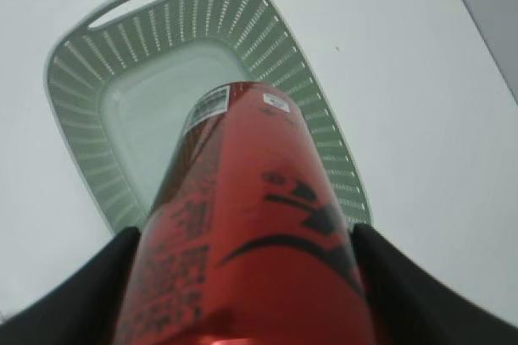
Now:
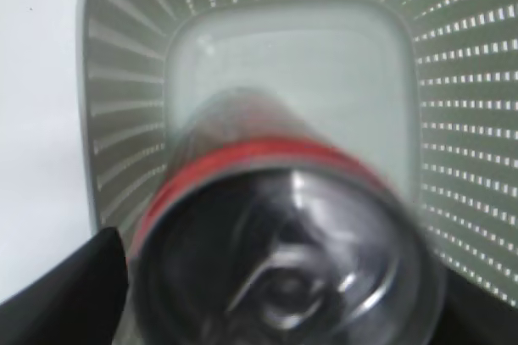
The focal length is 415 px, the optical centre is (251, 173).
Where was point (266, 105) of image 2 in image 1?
[170, 119]
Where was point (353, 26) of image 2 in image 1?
[202, 55]
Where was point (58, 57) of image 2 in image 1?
[29, 138]
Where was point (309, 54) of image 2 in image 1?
[184, 79]
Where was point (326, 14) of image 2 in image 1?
[184, 54]
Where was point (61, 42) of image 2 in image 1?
[28, 129]
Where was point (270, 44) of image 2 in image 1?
[157, 82]
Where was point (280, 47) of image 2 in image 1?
[164, 82]
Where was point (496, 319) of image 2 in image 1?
on the gripper
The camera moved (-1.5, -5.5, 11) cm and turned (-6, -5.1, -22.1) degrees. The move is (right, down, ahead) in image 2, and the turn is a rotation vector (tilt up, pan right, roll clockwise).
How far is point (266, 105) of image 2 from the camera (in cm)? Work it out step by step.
Match in image 1: (170, 119)
Lens distortion: small
Corrected for the turn = (170, 119) rotated by (6, 5.1, 22.1) degrees = (240, 56)
Shift in y = 56 − 105 = -49 px
Pixels from centre = 56 − 173 = -117 px
Depth = (focal length × move down − pixels from centre × move ahead) ÷ shift = (415 × (-5.5) − (-117) × 11) ÷ (-49) = (-2282.5 − (-1287)) ÷ (-49) = -995.5 ÷ (-49) = 20.3 cm
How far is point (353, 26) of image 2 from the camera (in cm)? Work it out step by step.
Match in image 1: (202, 55)
Lens distortion: small
Corrected for the turn = (202, 55) rotated by (6, 5.1, 22.1) degrees = (295, 5)
Shift in x = 295 − 353 = -58 px
Pixels from centre = 295 − 251 = 44 px
Depth = (focal length × move right − pixels from centre × move ahead) ÷ shift = (415 × (-1.5) − 44 × 11) ÷ (-58) = (-622.5 − 484) ÷ (-58) = -1106.5 ÷ (-58) = 19.1 cm
